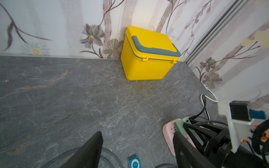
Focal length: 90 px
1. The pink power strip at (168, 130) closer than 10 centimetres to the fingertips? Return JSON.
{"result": false}
